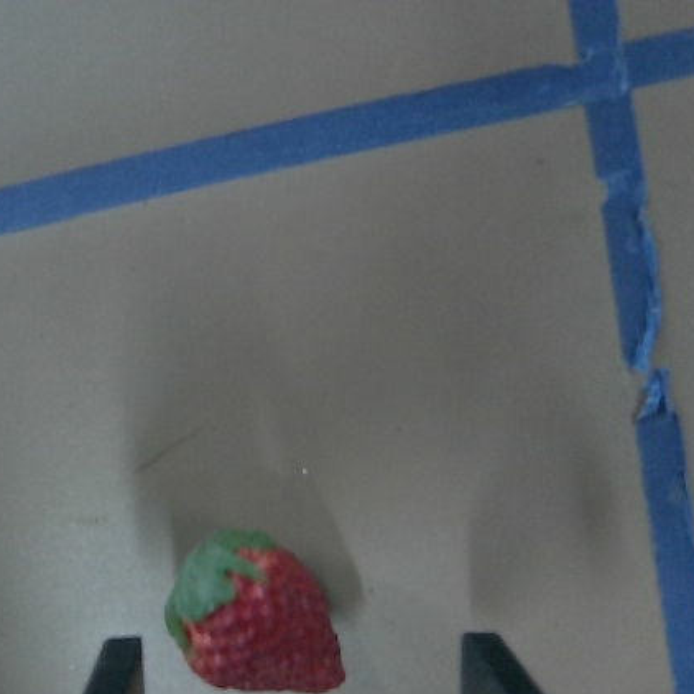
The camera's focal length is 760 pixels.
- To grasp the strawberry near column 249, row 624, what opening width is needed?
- about 1.3 inches
